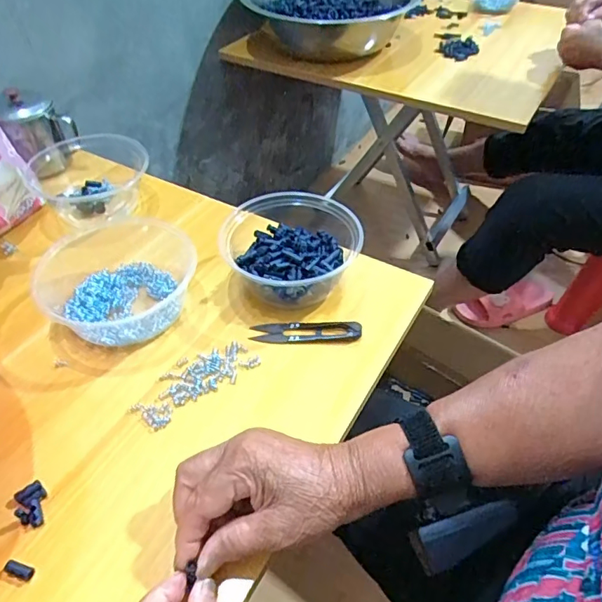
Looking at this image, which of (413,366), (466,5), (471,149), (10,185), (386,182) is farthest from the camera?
(386,182)

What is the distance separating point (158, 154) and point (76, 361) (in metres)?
0.54

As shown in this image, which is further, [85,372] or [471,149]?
[471,149]

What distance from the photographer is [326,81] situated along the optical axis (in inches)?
33.95

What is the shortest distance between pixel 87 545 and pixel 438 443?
248mm

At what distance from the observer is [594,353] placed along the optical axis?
0.997 feet

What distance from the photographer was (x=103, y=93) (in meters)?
0.74

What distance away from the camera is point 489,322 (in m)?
1.12

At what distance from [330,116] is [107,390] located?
1158 mm

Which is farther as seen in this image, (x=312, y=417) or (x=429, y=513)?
(x=312, y=417)

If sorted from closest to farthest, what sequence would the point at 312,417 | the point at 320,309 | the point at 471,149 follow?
1. the point at 312,417
2. the point at 320,309
3. the point at 471,149

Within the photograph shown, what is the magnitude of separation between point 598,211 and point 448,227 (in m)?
0.54

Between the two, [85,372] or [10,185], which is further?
[10,185]

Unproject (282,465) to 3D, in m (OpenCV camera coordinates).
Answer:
(-0.012, 0.103, 0.307)

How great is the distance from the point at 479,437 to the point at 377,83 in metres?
0.70

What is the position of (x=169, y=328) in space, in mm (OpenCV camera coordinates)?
(-124, 26, 463)

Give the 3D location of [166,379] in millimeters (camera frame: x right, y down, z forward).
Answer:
(-117, 69, 427)

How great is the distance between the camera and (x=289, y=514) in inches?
11.83

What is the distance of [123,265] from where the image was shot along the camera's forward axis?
0.51 m

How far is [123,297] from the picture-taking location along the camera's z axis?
19.11 inches

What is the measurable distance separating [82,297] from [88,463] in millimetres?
165

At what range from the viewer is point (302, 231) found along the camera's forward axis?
1.679ft

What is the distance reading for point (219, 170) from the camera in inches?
41.93
